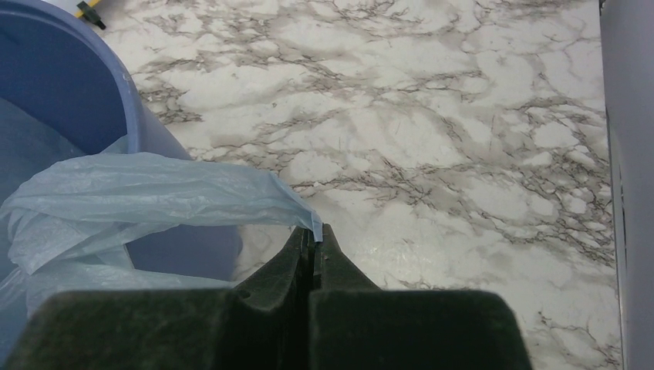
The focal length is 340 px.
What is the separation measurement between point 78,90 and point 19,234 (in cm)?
18.7

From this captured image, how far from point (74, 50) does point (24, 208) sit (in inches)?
5.56

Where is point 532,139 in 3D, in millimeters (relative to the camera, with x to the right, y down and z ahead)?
(275, -64, 448)

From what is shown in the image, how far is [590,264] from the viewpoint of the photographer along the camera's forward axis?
39.9 centimetres

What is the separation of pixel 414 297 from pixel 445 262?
0.404 m

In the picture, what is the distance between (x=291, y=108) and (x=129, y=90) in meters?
0.315

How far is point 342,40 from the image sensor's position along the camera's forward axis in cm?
50.6

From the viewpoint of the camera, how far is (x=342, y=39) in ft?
1.661

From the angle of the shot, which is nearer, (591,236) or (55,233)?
(55,233)

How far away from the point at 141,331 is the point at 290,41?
0.535m

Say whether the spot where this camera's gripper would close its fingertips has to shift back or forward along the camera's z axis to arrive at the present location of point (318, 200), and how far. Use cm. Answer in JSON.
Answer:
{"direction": "forward", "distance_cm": 28.4}

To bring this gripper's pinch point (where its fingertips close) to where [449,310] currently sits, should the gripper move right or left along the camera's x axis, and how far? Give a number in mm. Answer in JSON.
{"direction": "right", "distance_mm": 17}

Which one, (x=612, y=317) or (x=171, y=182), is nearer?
(x=171, y=182)

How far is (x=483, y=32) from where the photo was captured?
50.3 cm

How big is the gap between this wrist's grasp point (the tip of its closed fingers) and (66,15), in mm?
188

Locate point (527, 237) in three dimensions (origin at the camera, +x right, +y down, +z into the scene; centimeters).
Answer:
(24.5, 6.3, 41.0)

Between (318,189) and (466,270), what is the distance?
0.208 meters

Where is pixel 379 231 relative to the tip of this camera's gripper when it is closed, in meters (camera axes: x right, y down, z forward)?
(0.068, 0.037, 0.270)

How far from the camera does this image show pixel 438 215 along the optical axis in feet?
1.385

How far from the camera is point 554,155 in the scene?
17.35 inches

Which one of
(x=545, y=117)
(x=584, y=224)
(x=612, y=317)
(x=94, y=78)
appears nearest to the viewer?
(x=94, y=78)

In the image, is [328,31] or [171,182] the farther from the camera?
[328,31]

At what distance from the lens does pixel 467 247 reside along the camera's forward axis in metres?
0.410

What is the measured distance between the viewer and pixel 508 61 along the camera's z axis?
1.594 ft

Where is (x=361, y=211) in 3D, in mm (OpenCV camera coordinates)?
(42, 31, 427)

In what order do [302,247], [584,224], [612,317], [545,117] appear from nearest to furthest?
[302,247]
[612,317]
[584,224]
[545,117]

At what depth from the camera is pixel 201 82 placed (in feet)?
1.614
